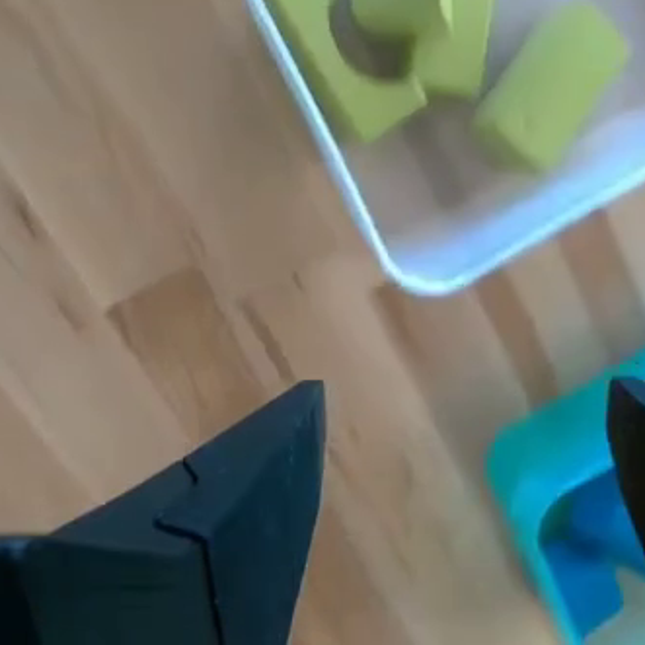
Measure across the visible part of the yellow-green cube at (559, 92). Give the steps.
Physical size ≈ 3.8 cm
Endpoints: (513, 61), (590, 113)
Apparent size = √((590 - 513)² + (113 - 61)²) = 93 px
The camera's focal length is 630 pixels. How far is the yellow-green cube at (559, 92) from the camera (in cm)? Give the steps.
Distance from the camera = focal length · physical size / apparent size = 630 · 3.8 / 93 = 25.7 cm
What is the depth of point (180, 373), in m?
0.249
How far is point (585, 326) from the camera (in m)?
0.304
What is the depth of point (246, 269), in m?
0.250
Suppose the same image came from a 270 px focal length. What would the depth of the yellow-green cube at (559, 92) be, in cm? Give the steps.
Distance from the camera = focal length · physical size / apparent size = 270 · 3.8 / 93 = 11.0 cm
